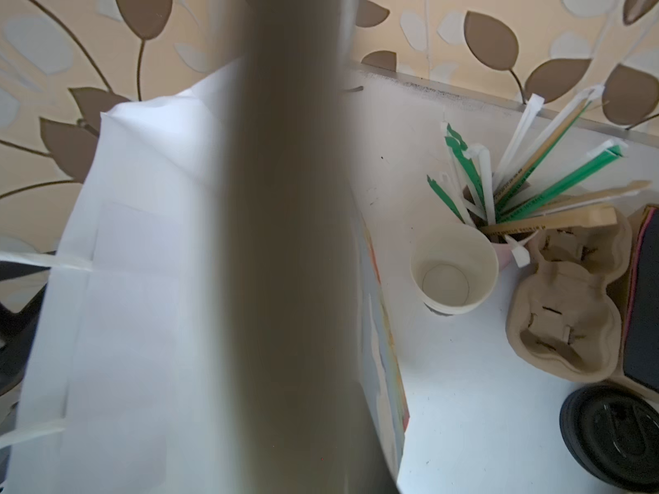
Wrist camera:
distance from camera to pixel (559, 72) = 43 cm
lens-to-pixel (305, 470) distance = 14 cm
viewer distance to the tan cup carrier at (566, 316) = 32 cm
